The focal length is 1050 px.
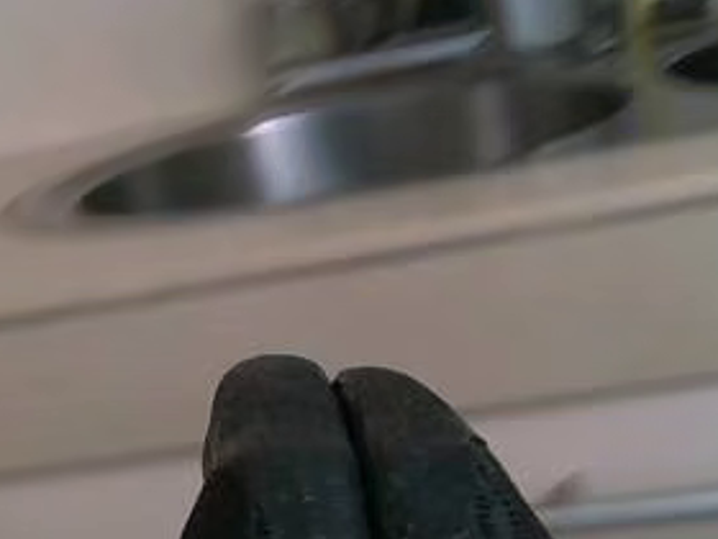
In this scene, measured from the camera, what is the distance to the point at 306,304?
41.7 cm

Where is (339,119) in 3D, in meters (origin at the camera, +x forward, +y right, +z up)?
(0.875, -0.017, 0.124)

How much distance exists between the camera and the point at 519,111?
32.38 inches

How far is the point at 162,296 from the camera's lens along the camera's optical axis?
42.3 cm

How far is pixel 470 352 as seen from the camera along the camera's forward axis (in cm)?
41.8

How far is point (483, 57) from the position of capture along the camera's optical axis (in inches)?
35.18

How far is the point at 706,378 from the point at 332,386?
355 millimetres

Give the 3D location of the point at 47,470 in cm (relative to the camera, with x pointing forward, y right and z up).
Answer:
(45.4, -13.9, -9.0)

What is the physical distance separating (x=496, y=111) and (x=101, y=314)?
48.3 centimetres

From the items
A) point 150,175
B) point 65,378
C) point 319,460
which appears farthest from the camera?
point 150,175

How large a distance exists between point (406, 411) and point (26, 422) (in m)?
0.394

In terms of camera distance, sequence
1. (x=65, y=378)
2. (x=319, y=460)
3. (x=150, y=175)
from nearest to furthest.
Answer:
(x=319, y=460)
(x=65, y=378)
(x=150, y=175)

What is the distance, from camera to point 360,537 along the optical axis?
0.068 m

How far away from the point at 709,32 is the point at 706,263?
0.499m

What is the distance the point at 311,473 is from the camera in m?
0.072

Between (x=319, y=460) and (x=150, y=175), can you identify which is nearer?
(x=319, y=460)

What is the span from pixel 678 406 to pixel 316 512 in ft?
1.249

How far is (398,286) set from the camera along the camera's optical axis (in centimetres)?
41.1

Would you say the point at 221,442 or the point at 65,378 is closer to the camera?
the point at 221,442

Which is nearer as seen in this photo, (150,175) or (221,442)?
(221,442)

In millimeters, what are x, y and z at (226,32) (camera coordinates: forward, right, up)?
(954, -122, 217)

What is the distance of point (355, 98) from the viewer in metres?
0.877

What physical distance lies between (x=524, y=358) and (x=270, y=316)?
0.333 feet
